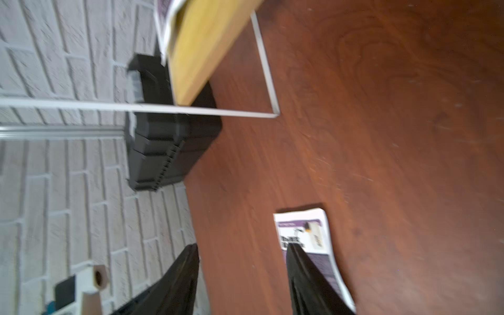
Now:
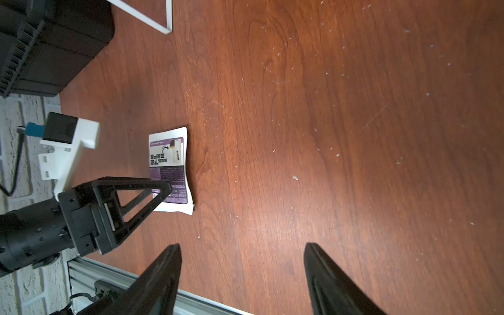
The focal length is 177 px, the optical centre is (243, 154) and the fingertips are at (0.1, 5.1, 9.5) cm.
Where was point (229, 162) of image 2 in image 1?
[404, 250]
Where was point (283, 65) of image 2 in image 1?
[476, 117]
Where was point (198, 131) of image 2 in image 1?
[338, 210]
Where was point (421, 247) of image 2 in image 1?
out of view
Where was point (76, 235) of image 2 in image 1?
out of view
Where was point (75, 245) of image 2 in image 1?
out of view
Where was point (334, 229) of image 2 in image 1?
out of view
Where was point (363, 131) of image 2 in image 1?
out of view
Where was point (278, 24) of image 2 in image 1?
[443, 70]
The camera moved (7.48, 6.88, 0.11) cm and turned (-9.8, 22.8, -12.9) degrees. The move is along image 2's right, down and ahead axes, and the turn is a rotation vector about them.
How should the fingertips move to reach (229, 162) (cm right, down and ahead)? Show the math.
In image 1: (404, 250)
Lens distortion: small
Without the rotation = (404, 250) rotated by (9.8, -22.8, 12.9) degrees = (285, 217)
Disparity in x = 285 - 229 = 56 px
Pixels from centre = 285 - 243 = 42 px
Depth = (focal length * move right - pixels from centre * move ahead) / disparity = (177 * 7.48 - 42 * 0.11) / 56 = (1323.96 - 4.62) / 56 = 1319.34 / 56 = 23.6 cm
Right of the camera ≈ -1.8 cm
Down from the camera ≈ 0.9 cm
Offset = (right, down, depth) - fingertips = (-1.8, 0.9, 23.6) - (0.1, 5.1, 9.5) = (-1.9, -4.2, 14.1) cm
Is that point where the fingertips would close? no
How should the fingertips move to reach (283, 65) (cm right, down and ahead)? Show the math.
In image 1: (476, 117)
Lens distortion: small
Without the rotation = (476, 117) rotated by (9.8, -22.8, 12.9) degrees = (352, 133)
Disparity in x = 352 - 283 = 69 px
Pixels from centre = 352 - 243 = 109 px
Depth = (focal length * move right - pixels from centre * move ahead) / disparity = (177 * 7.48 - 109 * 0.11) / 69 = (1323.96 - 11.99) / 69 = 1311.97 / 69 = 19.0 cm
Right of the camera ≈ 4.4 cm
Down from the camera ≈ -8.9 cm
Offset = (right, down, depth) - fingertips = (4.4, -8.9, 19.0) - (0.1, 5.1, 9.5) = (4.3, -14.0, 9.5) cm
Is that point where the fingertips would close? no
